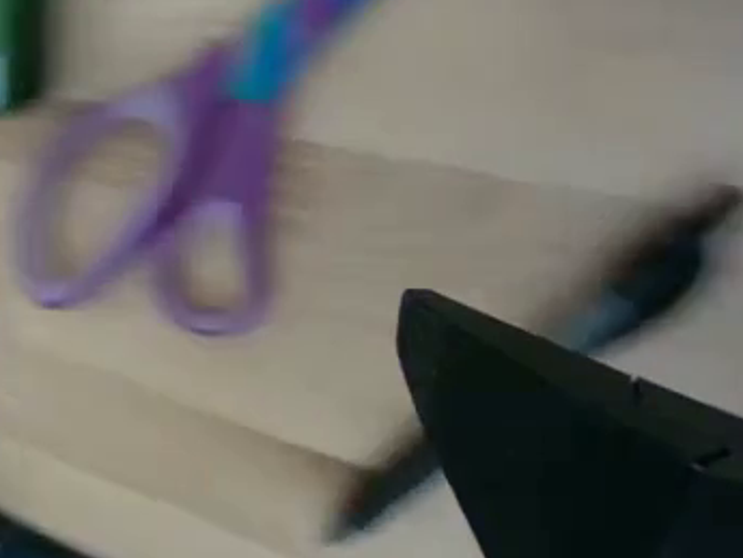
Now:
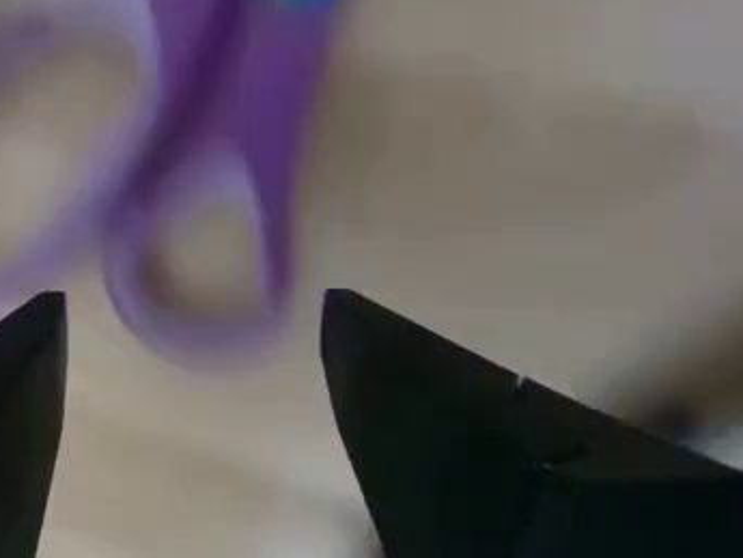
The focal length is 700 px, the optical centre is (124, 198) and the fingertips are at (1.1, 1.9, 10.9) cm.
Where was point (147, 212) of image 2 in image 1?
[174, 234]
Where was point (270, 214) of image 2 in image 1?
[253, 237]
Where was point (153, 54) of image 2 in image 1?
[175, 132]
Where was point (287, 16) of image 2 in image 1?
[253, 111]
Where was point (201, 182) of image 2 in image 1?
[204, 214]
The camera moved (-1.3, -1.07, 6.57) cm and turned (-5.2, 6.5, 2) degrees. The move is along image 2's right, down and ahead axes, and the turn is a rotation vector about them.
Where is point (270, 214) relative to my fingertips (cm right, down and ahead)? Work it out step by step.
In image 1: (253, 237)
Lens distortion: small
Corrected for the turn = (253, 237) rotated by (5.2, -6.5, -2) degrees = (172, 170)
Shift in x = 172 − 270 = -98 px
Pixels from centre = 172 − 124 = 48 px
Depth = (focal length × move right − pixels from centre × move ahead) / shift = (700 × (-1.3) − 48 × 6.57) / (-98) = (-910 − 315.36) / (-98) = -1225.36 / (-98) = 12.5 cm
Right of the camera = (x − centre x) × depth / focal length = (270 − 124) × 12.5 / 700 = 2.6 cm
Down from the camera = (y − centre y) × depth / focal length = (214 − 198) × 12.5 / 700 = 0.3 cm
From the fingertips = (right, down, depth) − fingertips = (2.6, 0.3, 12.5) − (1.1, 1.9, 10.9) = (1.5, -1.6, 1.6) cm
Between the fingers? no
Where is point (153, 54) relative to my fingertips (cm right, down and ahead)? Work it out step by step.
In image 1: (175, 132)
Lens distortion: small
Corrected for the turn = (175, 132) rotated by (5.2, -6.5, -2) degrees = (92, 67)
Shift in x = 92 − 153 = -61 px
Pixels from centre = 92 − 124 = -32 px
Depth = (focal length × move right − pixels from centre × move ahead) / shift = (700 × (-1.3) − (-32) × 6.57) / (-61) = (-910 − (-210.24)) / (-61) = -699.76 / (-61) = 11.5 cm
Right of the camera = (x − centre x) × depth / focal length = (153 − 124) × 11.5 / 700 = 0.5 cm
Down from the camera = (y − centre y) × depth / focal length = (54 − 198) × 11.5 / 700 = -2.4 cm
From the fingertips = (right, down, depth) − fingertips = (0.5, -2.4, 11.5) − (1.1, 1.9, 10.9) = (-0.6, -4.3, 0.6) cm
Between the fingers? no
